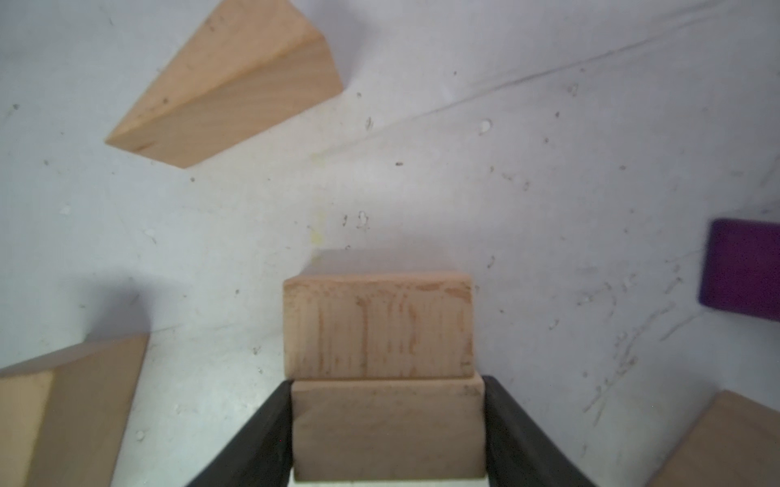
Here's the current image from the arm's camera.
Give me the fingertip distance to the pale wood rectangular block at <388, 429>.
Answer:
16mm away.
